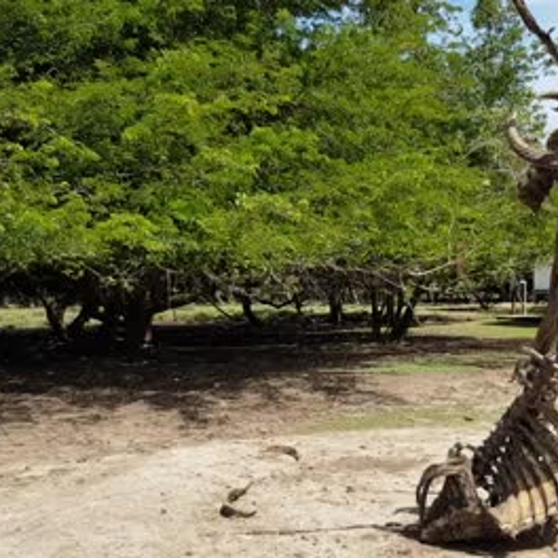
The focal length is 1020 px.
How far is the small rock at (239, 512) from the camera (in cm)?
695.7
